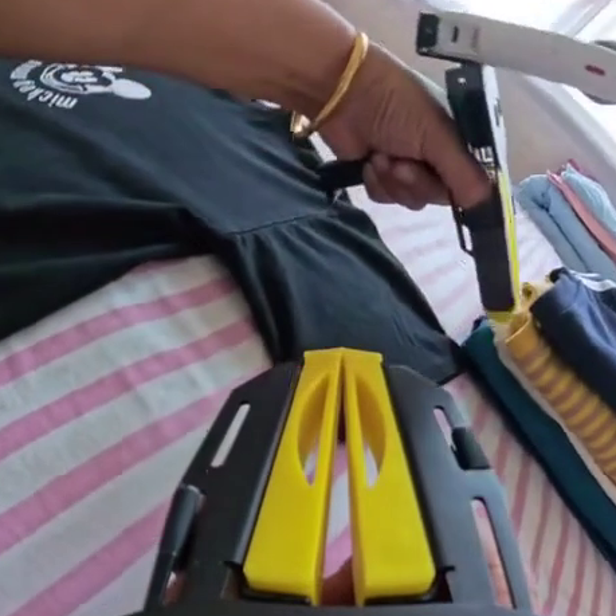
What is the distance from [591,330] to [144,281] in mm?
333

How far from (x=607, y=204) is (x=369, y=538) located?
130.4cm

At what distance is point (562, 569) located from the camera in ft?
0.721

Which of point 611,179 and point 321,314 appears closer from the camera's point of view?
point 321,314

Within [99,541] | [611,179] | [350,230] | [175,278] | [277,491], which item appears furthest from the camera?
[611,179]

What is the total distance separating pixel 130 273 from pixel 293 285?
0.109 metres

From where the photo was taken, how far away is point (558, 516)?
26.1 cm

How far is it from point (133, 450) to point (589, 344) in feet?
1.053

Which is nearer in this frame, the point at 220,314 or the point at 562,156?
the point at 220,314

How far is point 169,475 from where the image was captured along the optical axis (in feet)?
0.512

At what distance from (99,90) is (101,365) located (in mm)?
302

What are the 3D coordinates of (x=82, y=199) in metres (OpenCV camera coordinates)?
(-0.143, -0.072, 0.214)

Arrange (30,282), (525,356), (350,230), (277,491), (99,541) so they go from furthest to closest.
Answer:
(350,230), (525,356), (30,282), (99,541), (277,491)

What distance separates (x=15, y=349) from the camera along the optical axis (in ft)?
0.495

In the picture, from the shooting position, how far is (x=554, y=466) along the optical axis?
280 mm

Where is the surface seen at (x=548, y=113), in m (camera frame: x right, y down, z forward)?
(0.950, -0.829, 1.242)

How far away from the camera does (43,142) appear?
237mm

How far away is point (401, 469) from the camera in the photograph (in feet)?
0.241

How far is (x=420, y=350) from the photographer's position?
30.4cm

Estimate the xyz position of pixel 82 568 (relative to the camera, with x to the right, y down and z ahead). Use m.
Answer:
(-0.094, 0.100, 0.112)

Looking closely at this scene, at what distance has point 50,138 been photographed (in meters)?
0.243

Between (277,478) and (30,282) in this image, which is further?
(30,282)

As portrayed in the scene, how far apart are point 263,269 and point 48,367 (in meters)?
0.149
